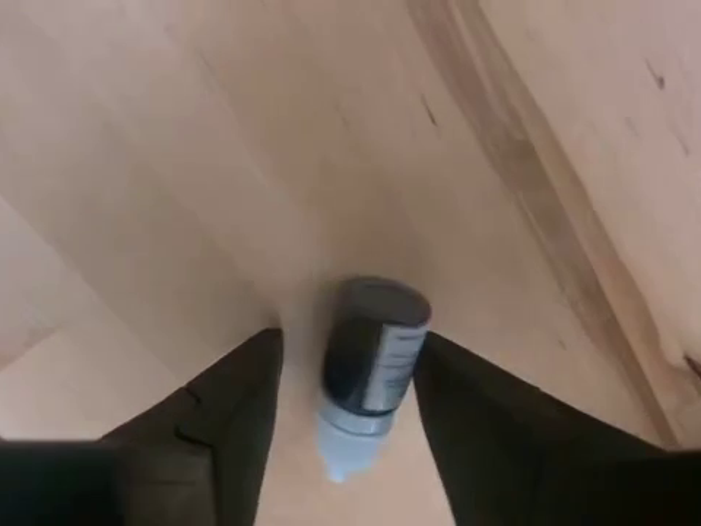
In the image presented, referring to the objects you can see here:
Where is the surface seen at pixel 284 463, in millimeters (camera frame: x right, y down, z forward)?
(-17, 51, 119)

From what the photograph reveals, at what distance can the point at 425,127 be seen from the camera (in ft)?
0.30

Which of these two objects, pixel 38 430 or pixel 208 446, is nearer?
pixel 208 446

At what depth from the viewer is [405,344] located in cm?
9.4

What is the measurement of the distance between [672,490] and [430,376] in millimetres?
54

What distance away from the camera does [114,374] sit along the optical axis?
0.338 feet

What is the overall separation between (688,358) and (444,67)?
95mm

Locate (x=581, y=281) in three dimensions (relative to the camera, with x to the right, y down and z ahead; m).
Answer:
(0.052, 0.004, 0.111)

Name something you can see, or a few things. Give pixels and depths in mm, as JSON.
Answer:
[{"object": "desk", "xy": [108, 174], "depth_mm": 87}, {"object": "dark bottle", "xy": [367, 370], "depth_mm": 95}]

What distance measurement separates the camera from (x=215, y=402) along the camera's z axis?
6.8cm

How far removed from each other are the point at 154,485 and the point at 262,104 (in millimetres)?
67

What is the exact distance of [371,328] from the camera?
0.09 metres

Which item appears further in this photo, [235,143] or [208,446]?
[235,143]

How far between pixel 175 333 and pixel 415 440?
6.5 cm

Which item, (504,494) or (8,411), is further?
(8,411)

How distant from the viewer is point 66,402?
10.4 centimetres

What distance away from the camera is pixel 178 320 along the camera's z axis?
10.0 centimetres

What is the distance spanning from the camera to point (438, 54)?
0.09m
